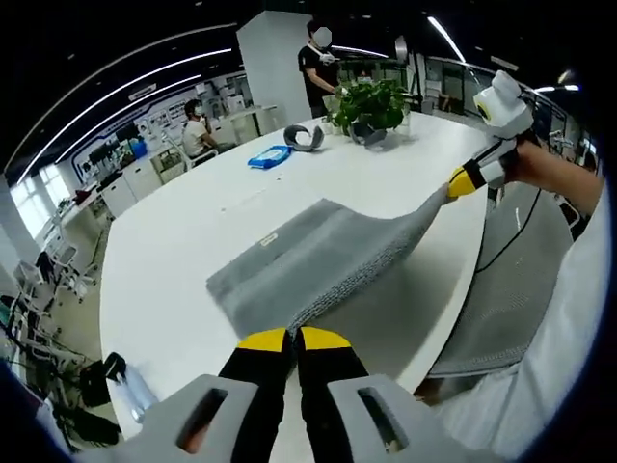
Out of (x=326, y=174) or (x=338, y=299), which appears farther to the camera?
(x=326, y=174)

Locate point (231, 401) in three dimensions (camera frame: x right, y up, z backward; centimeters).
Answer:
(-2.2, -5.3, -4.6)

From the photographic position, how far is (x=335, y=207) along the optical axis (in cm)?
47.1

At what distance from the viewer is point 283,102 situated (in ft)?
9.194

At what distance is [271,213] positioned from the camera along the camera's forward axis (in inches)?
19.88

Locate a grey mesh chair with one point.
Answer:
[524, 280]

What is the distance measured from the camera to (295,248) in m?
0.393

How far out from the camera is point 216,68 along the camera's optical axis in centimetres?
422.8

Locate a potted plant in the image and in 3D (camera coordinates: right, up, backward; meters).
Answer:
(370, 95), at (0.287, 0.566, -0.657)

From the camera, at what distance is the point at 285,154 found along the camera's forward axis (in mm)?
764

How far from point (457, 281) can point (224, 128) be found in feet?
9.576

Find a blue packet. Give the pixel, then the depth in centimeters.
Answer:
[271,156], 74.5 centimeters

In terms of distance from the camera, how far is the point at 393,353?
0.739ft

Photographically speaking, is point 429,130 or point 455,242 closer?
point 455,242

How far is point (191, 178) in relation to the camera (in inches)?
32.63

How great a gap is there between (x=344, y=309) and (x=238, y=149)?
1017 millimetres

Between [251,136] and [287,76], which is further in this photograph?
[251,136]

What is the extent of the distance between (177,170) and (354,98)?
3.868 meters

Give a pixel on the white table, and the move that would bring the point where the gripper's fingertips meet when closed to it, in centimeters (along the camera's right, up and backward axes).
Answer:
(174,250), offset (-32.9, 1.0, -33.9)

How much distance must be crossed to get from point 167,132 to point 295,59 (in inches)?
90.10

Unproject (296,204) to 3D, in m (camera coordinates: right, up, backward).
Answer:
(-0.010, 0.078, -0.519)
